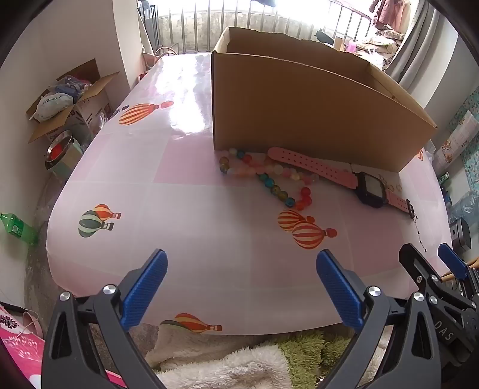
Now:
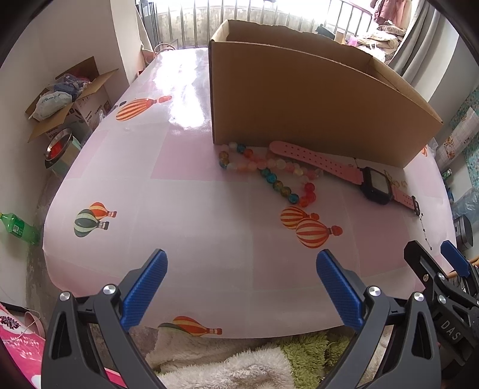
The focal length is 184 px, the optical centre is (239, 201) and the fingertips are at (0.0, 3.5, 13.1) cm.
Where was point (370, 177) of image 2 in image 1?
[364, 181]
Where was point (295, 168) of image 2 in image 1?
[291, 173]
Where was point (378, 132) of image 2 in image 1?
[373, 139]
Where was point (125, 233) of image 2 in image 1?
[129, 234]
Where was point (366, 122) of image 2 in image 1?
[360, 129]
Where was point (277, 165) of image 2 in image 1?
[274, 170]
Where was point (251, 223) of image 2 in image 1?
[249, 226]
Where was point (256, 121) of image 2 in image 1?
[254, 128]
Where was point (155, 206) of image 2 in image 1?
[157, 209]
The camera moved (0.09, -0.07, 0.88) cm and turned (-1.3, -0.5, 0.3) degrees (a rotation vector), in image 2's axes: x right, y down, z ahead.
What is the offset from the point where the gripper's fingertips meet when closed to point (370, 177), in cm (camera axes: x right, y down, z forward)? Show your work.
Same point in image 1: (364, 181)
Lens distortion: too large to triangulate
Estimated depth ≈ 17.2 cm
Right of the camera ≈ 15.1 cm
Down from the camera ≈ -2.7 cm
From the fingertips = (right, down, depth) − fingertips = (15.1, -2.7, 17.2) − (0.0, 3.5, 13.1) = (15.1, -6.2, 4.1) cm
Would closing now pinch that exact spot? no
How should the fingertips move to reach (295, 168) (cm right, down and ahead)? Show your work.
Same point in image 1: (291, 173)
Lens distortion: small
With the camera's turn undone = (291, 173) rotated by (1.3, 0.5, -0.3) degrees = (293, 168)
Parallax in x = 293 − 295 = -2 px, too small to triangulate
Estimated depth ≈ 17.6 cm
Right of the camera ≈ 5.6 cm
Down from the camera ≈ -3.3 cm
From the fingertips = (right, down, depth) − fingertips = (5.6, -3.3, 17.6) − (0.0, 3.5, 13.1) = (5.6, -6.8, 4.5) cm
Would closing now pinch that exact spot? no
